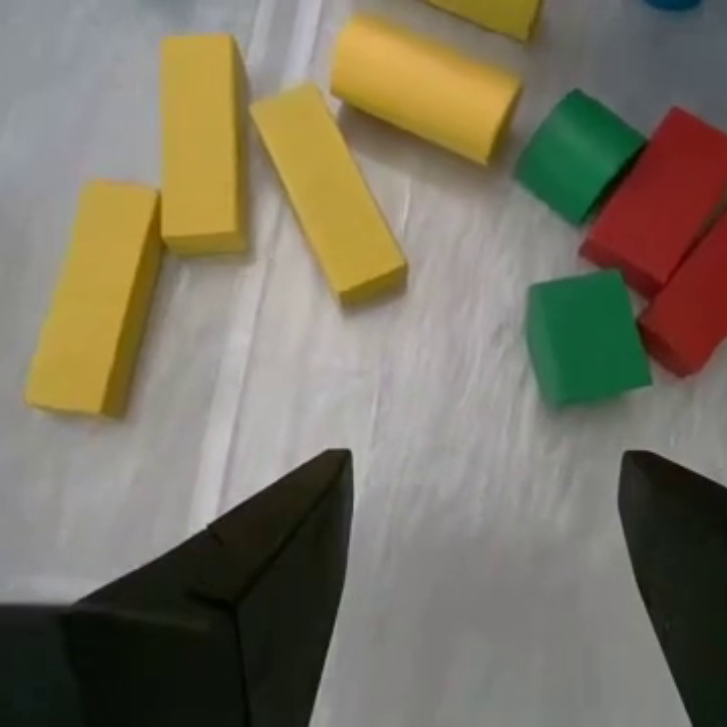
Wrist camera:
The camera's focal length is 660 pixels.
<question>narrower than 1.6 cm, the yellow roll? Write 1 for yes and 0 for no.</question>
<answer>0</answer>
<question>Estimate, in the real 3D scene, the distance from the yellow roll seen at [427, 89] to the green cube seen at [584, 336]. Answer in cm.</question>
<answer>9.4 cm.</answer>
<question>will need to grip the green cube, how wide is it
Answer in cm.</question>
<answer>3.4 cm.</answer>
